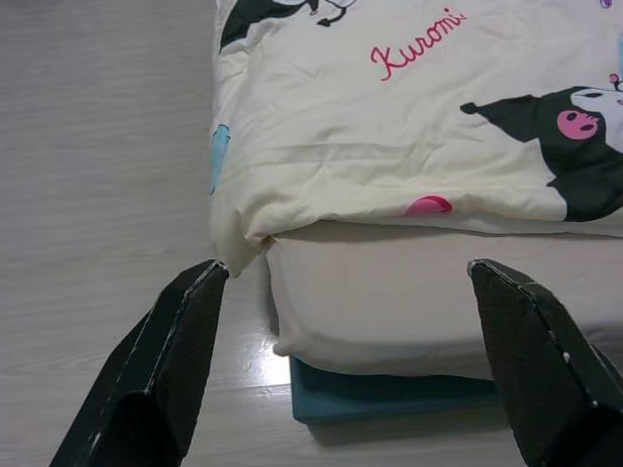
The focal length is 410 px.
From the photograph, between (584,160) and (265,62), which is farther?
(265,62)

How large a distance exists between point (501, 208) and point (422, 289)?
110 millimetres

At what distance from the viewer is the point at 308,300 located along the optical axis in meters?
0.42

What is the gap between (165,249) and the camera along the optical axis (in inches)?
34.65

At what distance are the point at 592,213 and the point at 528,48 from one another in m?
0.22

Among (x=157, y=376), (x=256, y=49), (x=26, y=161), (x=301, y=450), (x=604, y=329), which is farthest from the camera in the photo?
(x=26, y=161)

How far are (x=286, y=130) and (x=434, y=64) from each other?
0.630 ft

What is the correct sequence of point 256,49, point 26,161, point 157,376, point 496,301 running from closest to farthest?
point 157,376 < point 496,301 < point 256,49 < point 26,161

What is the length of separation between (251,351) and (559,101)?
0.63 m

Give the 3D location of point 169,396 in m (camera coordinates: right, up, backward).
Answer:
(-0.025, -0.029, -0.073)

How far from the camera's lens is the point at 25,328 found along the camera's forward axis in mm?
837

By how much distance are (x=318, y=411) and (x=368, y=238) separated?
264 mm

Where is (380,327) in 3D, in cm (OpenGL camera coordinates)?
(6.7, -9.2, -40.1)

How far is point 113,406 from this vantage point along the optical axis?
0.06m

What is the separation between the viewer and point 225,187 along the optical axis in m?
0.49

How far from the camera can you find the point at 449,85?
461 millimetres

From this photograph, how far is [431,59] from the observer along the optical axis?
0.48 meters

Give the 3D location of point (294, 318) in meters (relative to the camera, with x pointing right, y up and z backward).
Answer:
(-0.017, -0.087, -0.422)

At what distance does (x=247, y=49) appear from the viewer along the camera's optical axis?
0.55 meters

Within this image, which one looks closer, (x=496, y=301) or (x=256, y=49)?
(x=496, y=301)

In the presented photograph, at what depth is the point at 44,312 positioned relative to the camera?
846 mm

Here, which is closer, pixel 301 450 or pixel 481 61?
pixel 481 61

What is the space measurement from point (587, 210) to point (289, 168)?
0.971ft
